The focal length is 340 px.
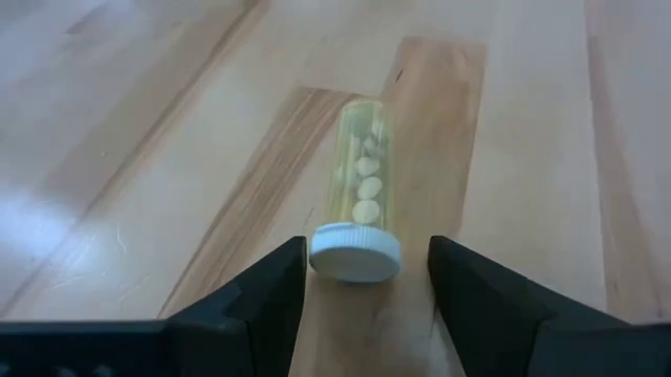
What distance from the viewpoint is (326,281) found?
109 millimetres

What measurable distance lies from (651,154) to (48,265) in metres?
0.22

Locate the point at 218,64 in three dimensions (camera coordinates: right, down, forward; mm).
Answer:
(-62, -66, 175)

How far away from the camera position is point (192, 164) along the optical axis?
0.14 meters

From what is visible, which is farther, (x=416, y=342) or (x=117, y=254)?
(x=117, y=254)

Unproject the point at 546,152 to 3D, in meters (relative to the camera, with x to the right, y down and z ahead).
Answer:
(0.080, -0.015, 0.129)

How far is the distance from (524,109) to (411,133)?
0.162 ft

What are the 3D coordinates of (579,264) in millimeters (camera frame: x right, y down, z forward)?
(75, 23, 105)

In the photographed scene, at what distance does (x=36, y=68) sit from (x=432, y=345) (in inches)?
9.64

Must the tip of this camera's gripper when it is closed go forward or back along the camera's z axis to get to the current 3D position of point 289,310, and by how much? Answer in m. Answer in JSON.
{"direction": "back", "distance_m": 0.026}

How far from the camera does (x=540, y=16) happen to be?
175mm

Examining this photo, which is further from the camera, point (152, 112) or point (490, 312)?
point (152, 112)

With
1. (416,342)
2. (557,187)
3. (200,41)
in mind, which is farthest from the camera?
(200,41)

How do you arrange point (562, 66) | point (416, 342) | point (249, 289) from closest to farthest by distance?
1. point (249, 289)
2. point (416, 342)
3. point (562, 66)

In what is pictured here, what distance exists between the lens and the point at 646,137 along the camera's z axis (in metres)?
0.13

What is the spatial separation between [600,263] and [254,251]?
11.1 centimetres

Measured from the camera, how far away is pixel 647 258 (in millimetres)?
104

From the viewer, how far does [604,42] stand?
160mm

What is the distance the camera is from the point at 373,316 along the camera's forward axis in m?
0.10

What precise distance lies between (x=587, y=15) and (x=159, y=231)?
0.23 metres

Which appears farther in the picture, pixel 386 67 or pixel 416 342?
pixel 386 67

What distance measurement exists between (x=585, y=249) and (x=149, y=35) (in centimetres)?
23.7

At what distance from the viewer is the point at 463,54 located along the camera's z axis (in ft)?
0.54

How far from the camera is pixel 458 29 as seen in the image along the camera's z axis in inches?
6.89

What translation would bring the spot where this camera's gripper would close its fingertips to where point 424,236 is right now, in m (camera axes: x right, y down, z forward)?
(0.019, -0.004, 0.005)

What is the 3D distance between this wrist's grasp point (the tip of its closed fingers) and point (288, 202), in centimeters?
3.6

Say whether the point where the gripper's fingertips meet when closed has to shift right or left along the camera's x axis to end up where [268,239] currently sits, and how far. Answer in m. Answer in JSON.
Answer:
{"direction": "left", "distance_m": 0.034}
